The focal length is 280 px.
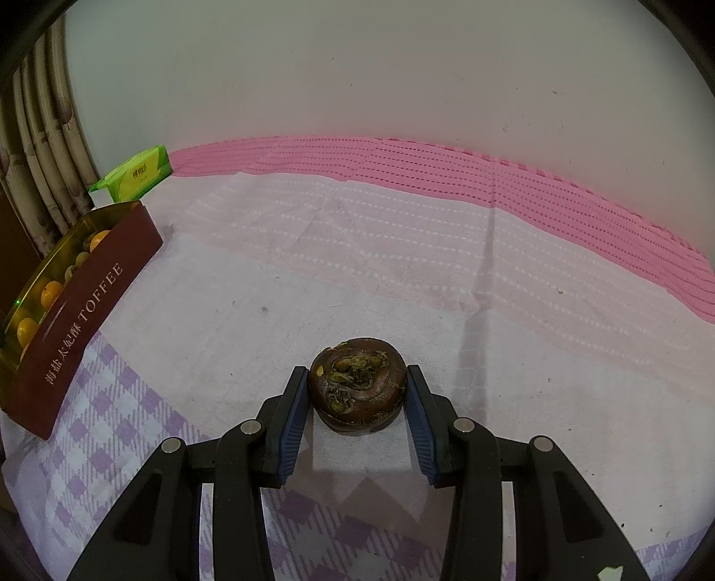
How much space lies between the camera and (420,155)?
0.304 meters

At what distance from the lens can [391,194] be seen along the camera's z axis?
0.781 ft

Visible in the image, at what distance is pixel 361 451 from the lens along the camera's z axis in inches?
4.07

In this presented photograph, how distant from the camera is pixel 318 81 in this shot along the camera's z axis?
0.315 metres

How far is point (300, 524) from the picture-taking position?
81 millimetres

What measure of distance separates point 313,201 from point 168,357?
0.574 ft

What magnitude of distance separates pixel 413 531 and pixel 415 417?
0.052m

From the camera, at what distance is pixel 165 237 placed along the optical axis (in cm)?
22.5

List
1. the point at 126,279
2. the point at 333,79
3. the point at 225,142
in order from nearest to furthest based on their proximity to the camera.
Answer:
the point at 126,279 → the point at 333,79 → the point at 225,142

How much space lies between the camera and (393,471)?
97 mm

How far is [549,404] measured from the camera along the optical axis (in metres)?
0.106

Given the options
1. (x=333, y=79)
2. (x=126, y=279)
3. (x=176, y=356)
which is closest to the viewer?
(x=176, y=356)

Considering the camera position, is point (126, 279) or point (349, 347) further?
point (126, 279)

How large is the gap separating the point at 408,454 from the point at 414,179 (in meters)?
0.249

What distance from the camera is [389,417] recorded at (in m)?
0.103

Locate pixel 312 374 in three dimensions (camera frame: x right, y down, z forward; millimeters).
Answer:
(-18, 34, 109)

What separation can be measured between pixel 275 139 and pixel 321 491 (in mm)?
454

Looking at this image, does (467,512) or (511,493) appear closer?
(467,512)

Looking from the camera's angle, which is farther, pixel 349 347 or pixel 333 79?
pixel 333 79

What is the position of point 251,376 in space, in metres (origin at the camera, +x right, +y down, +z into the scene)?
(-0.054, 0.044, 0.129)

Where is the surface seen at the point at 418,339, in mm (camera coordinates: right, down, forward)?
(32, 25, 140)

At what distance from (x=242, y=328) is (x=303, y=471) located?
8.7cm

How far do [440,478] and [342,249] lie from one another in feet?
0.512
